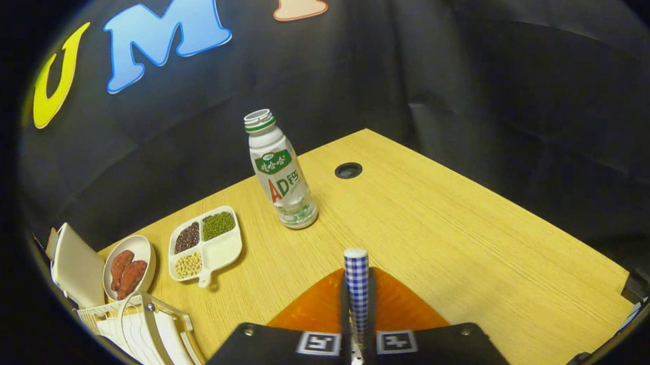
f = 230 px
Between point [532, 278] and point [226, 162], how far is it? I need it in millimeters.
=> 698
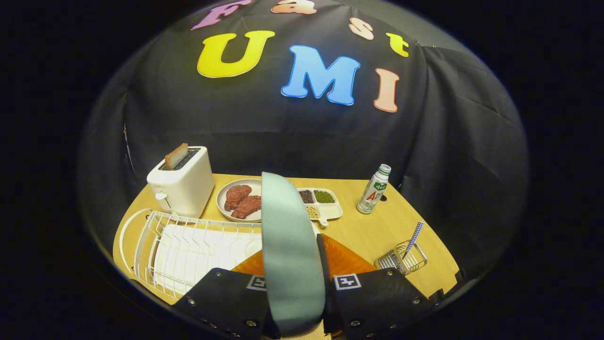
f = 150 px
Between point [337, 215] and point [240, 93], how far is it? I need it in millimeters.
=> 619
